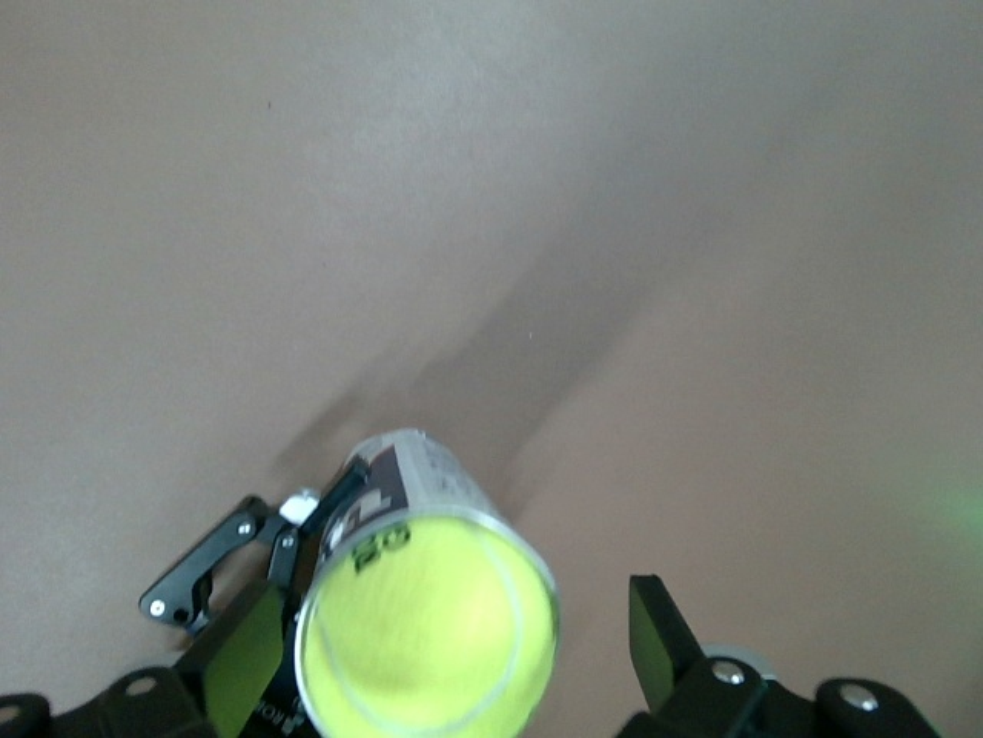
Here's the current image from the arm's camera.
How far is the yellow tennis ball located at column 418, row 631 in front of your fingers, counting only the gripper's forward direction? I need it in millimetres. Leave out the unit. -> 8
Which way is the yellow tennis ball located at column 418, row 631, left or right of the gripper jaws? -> left
